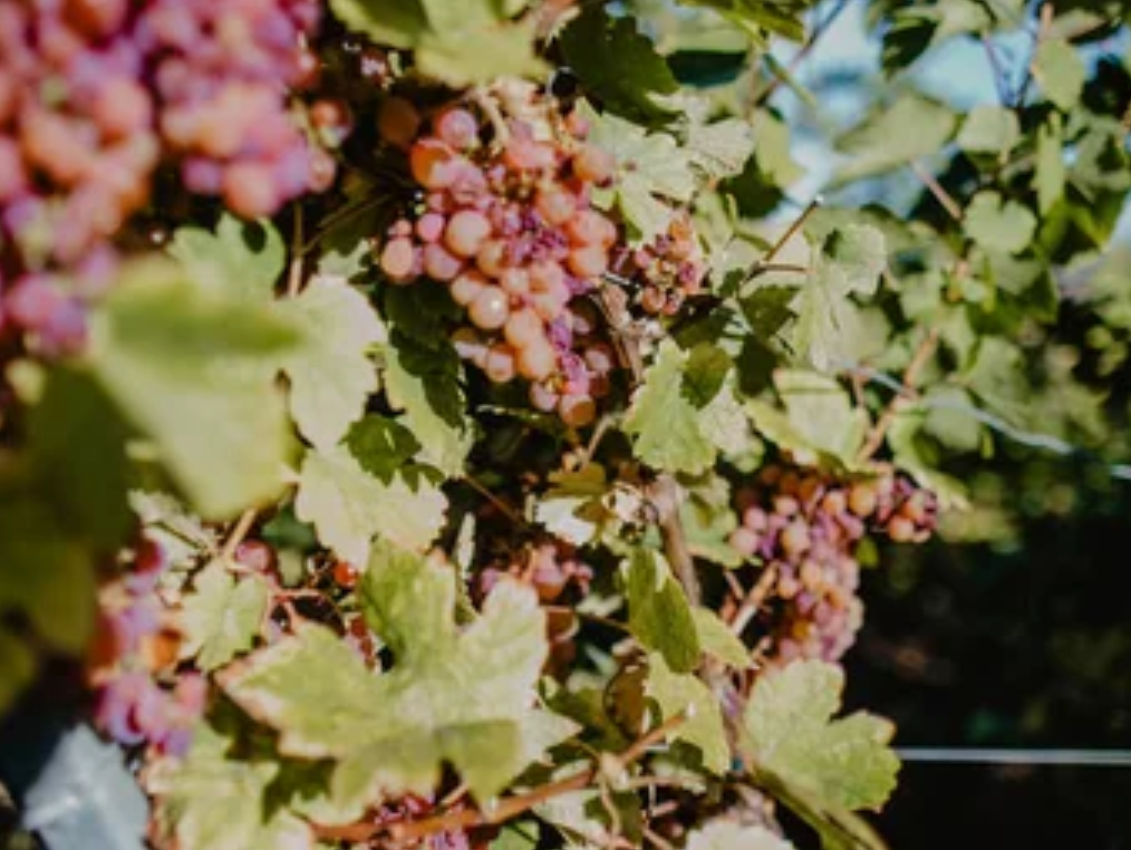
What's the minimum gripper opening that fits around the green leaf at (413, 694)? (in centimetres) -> roughly 10.8 centimetres
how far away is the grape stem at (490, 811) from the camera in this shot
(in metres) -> roughly 0.490 metres
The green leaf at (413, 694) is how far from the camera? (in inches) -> roughly 18.8 inches
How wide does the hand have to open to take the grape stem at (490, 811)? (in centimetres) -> roughly 0.8 centimetres
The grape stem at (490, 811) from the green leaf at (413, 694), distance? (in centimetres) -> roughly 5.5 centimetres
